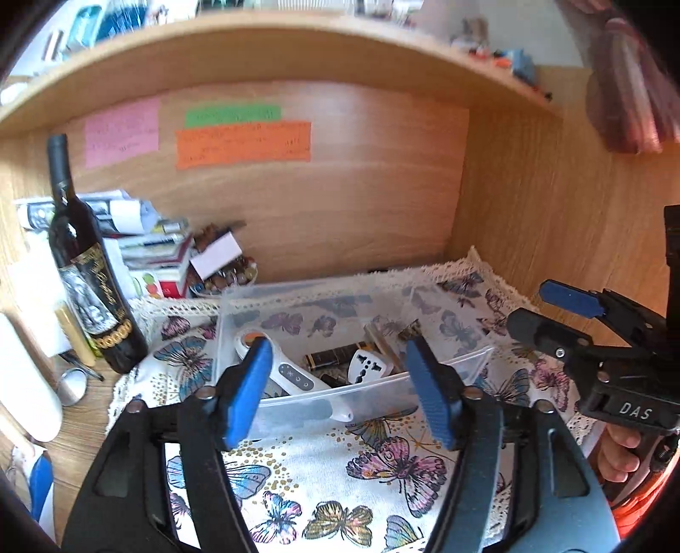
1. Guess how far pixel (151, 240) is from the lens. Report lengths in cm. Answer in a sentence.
Pixel (151, 240) is at a depth of 26.2 centimeters.
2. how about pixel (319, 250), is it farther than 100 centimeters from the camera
No
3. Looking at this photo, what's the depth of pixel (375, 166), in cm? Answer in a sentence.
Along the camera's viewing axis, pixel (375, 166) is 41.4 centimeters out.
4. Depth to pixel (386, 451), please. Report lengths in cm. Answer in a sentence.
Seen from the camera, pixel (386, 451) lies at a depth of 19.5 centimeters.
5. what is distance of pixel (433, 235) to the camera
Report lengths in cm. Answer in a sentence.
Relative to the camera, pixel (433, 235) sits at a depth of 52.4 centimeters.
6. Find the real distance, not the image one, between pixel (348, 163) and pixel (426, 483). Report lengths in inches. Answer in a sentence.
A straight line from pixel (348, 163) to pixel (426, 483) would be 17.2 inches long.
